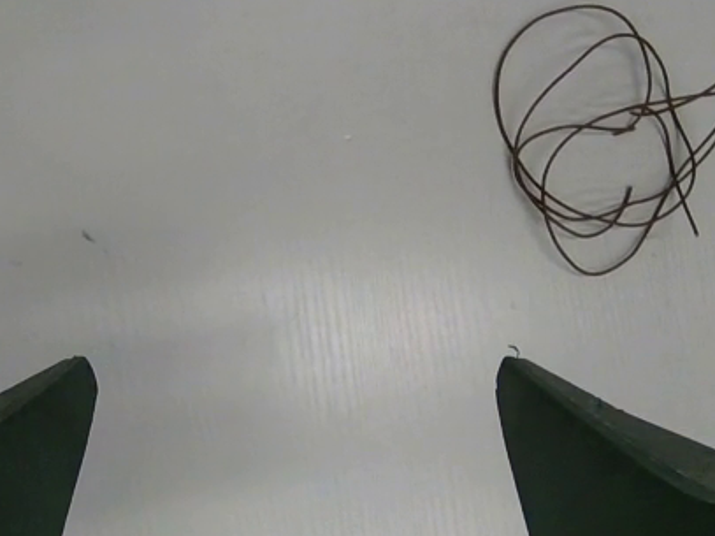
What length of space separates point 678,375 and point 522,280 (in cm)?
10.2

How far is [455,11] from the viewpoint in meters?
0.36

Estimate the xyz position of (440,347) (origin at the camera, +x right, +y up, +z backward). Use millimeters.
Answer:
(39, -40, -342)

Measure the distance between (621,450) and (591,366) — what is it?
282 millimetres

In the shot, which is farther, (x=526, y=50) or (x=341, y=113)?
(x=526, y=50)

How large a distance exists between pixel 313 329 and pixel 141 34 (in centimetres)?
16.3

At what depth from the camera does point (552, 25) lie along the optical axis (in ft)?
1.22

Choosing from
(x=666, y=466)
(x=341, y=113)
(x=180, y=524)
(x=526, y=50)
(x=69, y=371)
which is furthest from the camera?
(x=526, y=50)

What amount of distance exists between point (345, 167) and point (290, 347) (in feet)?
0.30

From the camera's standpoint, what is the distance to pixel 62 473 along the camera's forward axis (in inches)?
4.79

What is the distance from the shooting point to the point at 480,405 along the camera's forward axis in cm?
34.5

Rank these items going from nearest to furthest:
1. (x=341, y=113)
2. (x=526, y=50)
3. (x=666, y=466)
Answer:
(x=666, y=466), (x=341, y=113), (x=526, y=50)

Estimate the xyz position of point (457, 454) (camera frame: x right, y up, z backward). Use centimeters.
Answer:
(4.8, -9.3, -34.0)

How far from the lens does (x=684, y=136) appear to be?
15.16 inches

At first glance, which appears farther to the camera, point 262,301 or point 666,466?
point 262,301

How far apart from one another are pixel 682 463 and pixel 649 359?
303mm

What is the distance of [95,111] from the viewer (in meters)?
0.31

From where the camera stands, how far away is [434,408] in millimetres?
339

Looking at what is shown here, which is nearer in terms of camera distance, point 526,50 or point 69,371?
point 69,371

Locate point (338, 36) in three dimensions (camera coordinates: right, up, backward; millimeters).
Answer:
(-12, 114, -342)

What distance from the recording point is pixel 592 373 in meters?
0.36

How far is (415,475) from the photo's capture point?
33.4cm

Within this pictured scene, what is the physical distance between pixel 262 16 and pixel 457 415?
0.22m
